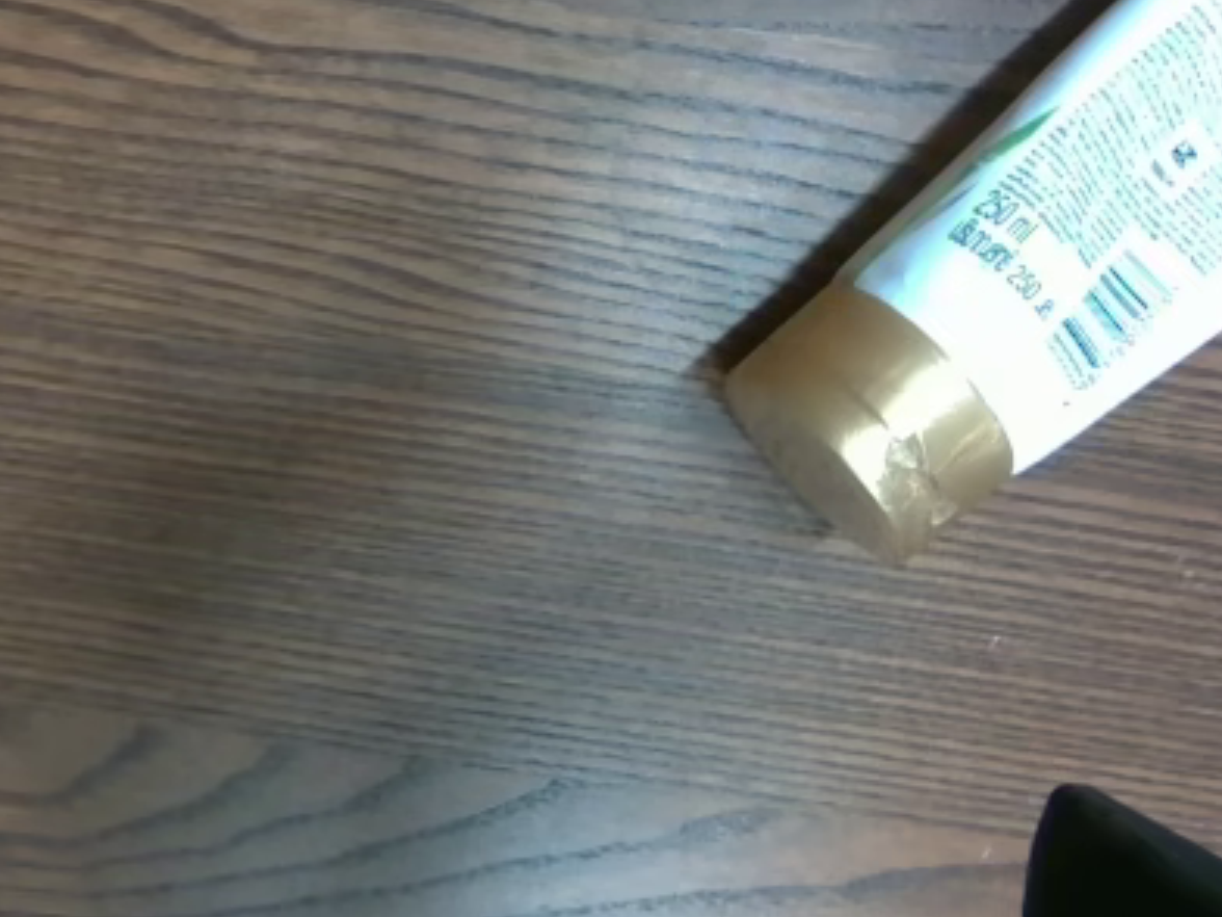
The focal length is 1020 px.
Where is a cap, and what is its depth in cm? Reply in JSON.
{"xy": [865, 416], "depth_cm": 17.1}
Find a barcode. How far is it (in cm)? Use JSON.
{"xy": [1126, 297], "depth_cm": 17.1}
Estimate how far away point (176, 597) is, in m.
0.227
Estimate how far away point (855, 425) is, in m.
0.172
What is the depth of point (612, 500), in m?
0.221
